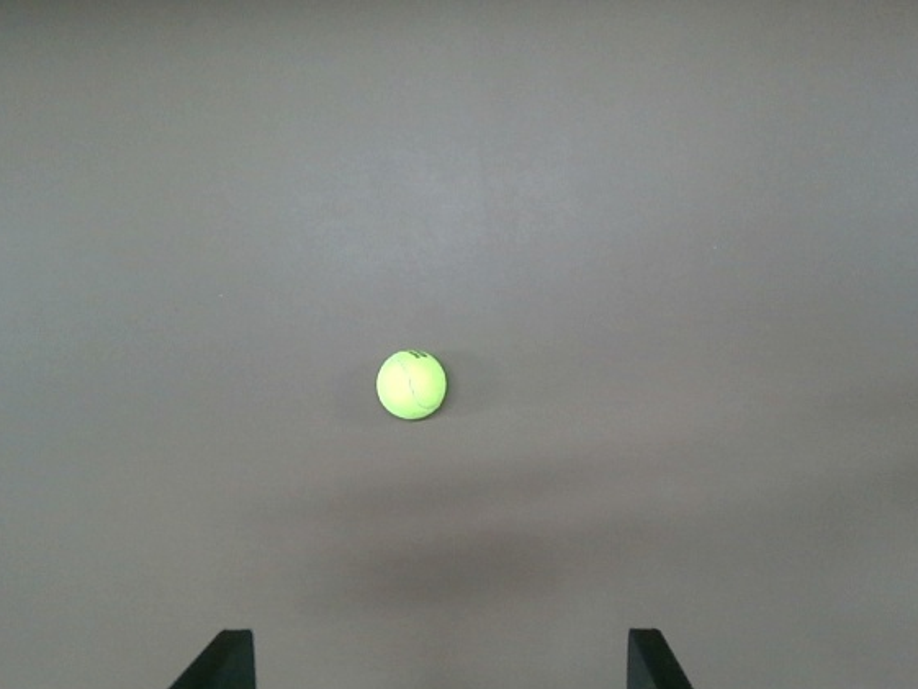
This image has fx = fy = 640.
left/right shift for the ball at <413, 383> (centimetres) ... 5.5 to the left
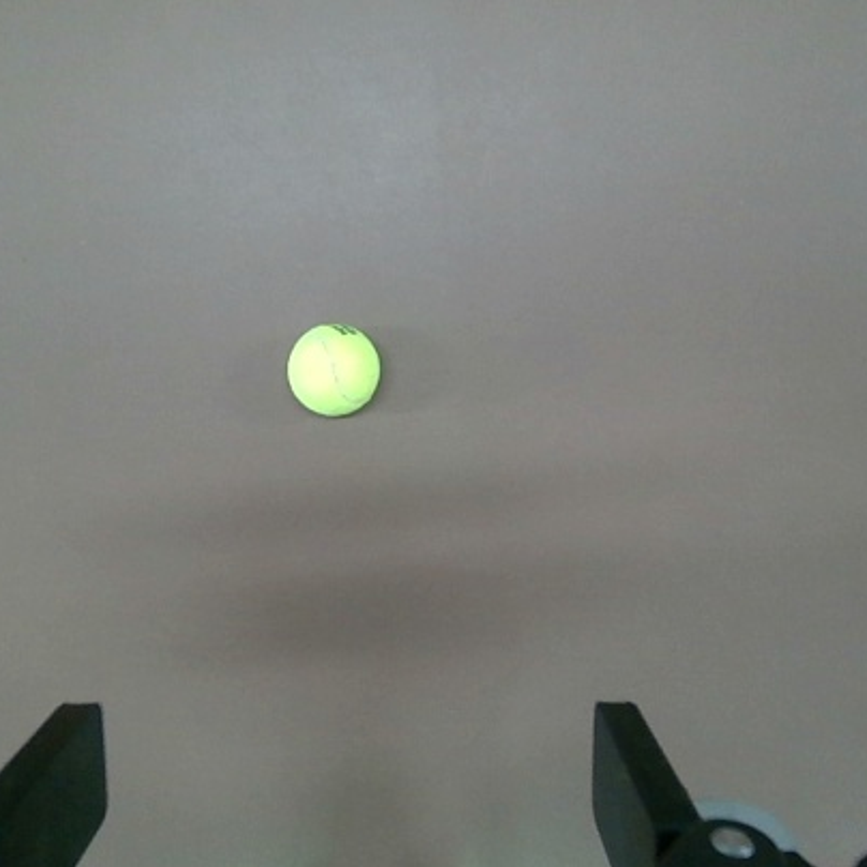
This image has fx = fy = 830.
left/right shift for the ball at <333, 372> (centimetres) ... 3.9 to the left
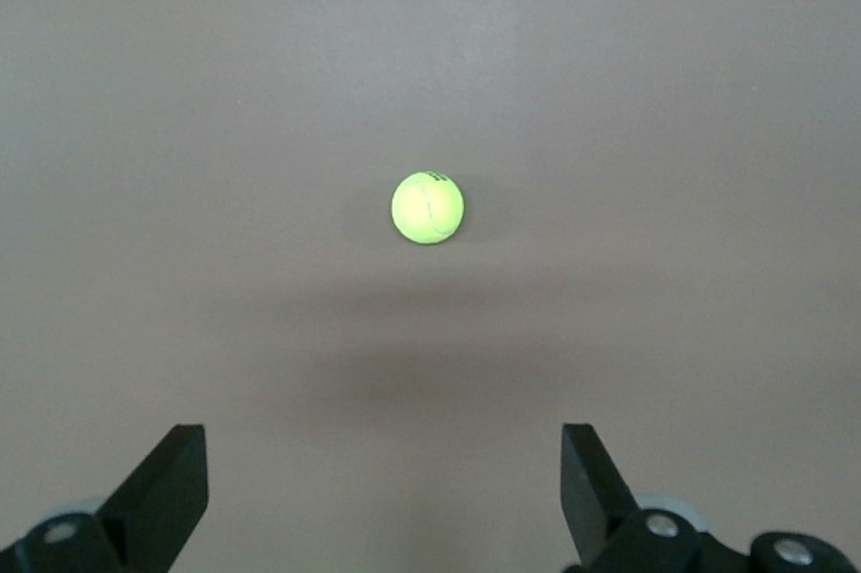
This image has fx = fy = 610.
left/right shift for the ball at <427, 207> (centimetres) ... 1.3 to the right
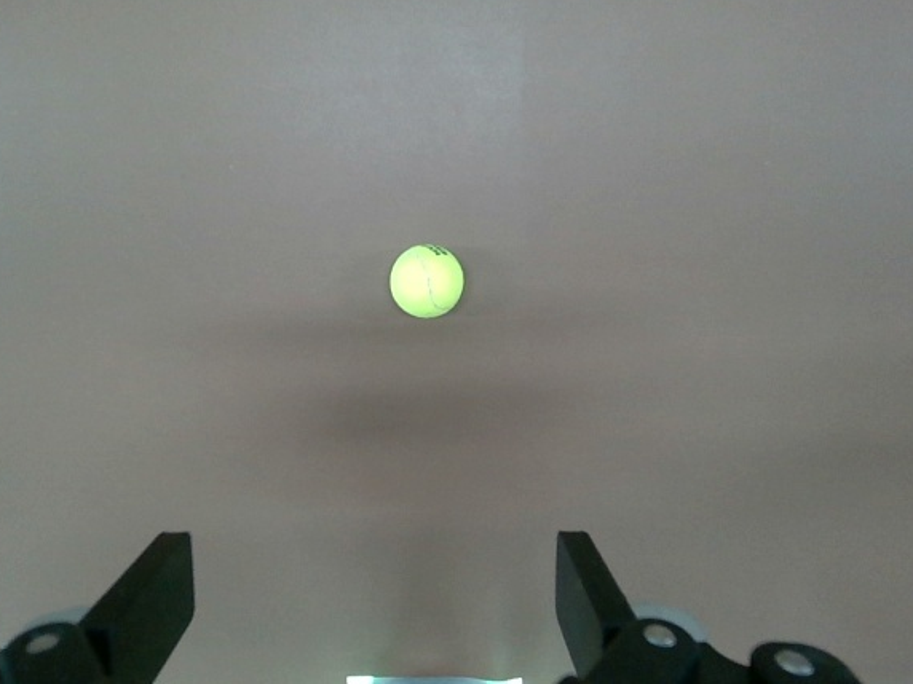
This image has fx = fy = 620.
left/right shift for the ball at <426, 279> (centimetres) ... 2.0 to the right
